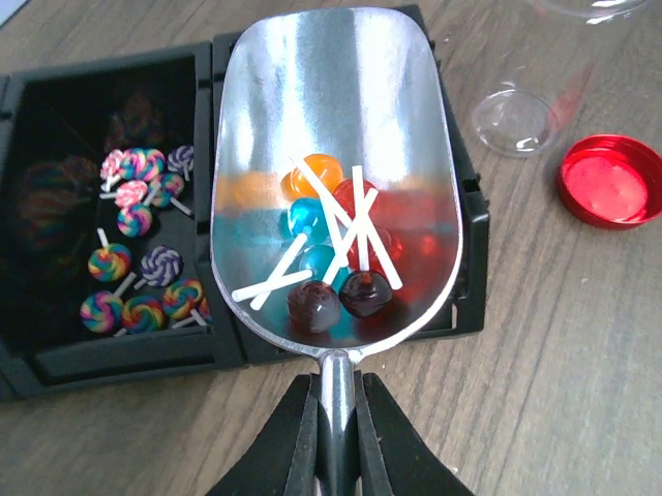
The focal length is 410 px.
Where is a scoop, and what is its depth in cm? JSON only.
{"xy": [338, 83], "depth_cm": 12.8}
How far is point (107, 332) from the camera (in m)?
0.244
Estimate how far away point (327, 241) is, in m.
0.116
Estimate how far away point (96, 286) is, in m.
0.259
